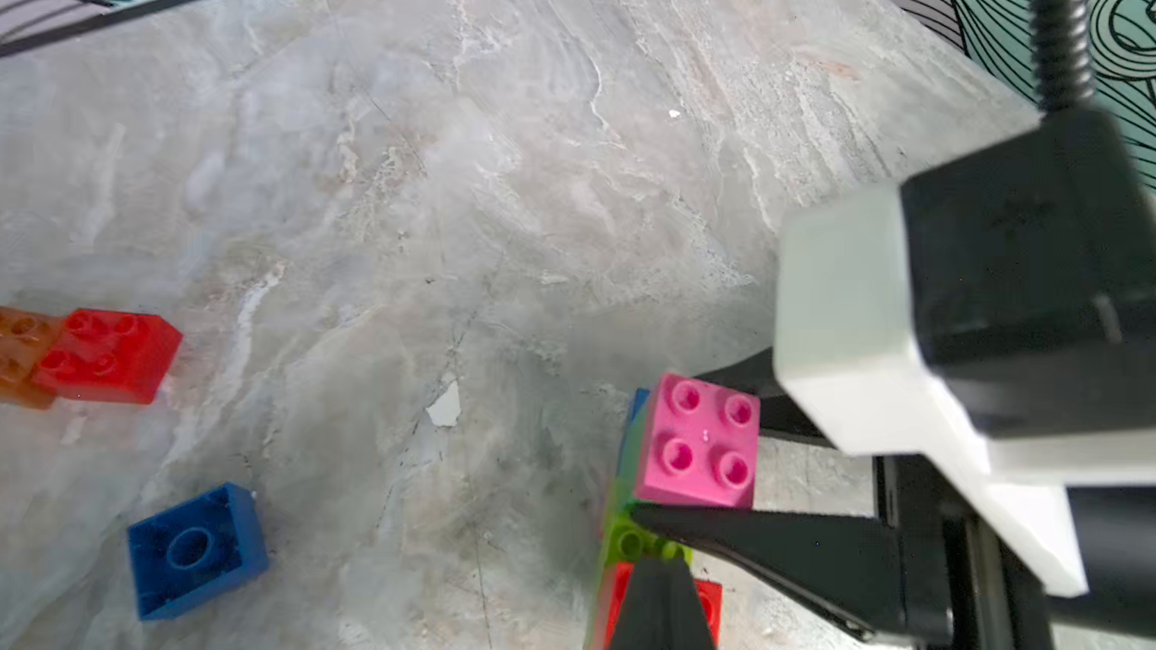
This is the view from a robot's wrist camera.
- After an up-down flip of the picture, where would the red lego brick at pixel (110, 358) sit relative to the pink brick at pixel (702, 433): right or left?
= left
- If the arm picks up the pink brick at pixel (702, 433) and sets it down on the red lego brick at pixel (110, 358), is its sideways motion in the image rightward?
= no
